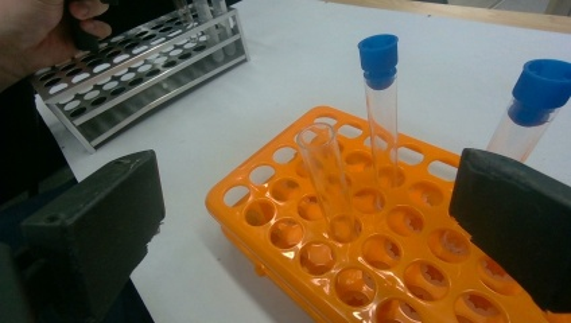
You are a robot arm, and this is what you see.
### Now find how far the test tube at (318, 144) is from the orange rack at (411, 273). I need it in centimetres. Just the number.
7.9

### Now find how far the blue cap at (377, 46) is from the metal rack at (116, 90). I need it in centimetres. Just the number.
32.8

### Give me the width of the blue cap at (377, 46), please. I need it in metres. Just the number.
0.014

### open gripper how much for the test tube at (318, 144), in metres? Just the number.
0.014

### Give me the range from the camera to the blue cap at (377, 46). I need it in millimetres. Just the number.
121

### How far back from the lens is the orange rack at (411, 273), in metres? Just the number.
0.136

